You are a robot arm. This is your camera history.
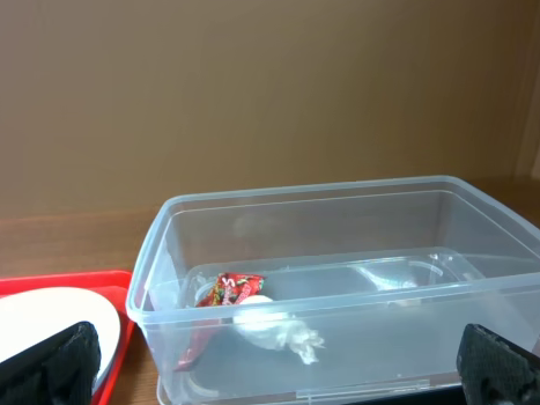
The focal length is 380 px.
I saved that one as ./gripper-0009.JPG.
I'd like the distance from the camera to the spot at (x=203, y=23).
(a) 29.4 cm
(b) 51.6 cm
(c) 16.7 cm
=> (b)
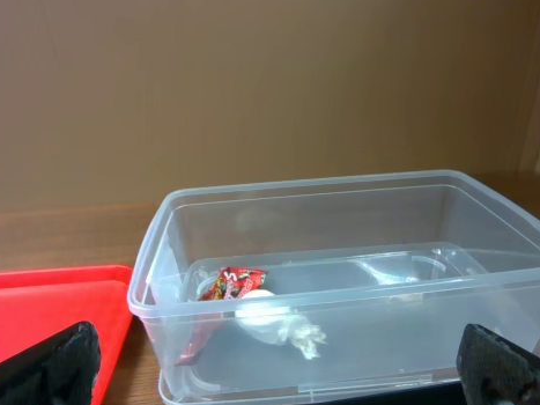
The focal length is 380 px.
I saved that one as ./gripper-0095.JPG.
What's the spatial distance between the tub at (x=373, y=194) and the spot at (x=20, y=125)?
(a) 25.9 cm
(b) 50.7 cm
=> (b)
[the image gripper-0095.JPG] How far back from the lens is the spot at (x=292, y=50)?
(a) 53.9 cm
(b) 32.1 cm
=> (a)
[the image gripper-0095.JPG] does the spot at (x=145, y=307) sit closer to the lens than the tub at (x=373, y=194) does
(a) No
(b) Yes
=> (b)
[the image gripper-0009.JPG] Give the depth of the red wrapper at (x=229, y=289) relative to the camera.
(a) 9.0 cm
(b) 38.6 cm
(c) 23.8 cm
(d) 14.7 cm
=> (b)
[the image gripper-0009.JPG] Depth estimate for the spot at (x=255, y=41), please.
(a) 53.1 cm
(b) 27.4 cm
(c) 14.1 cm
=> (a)
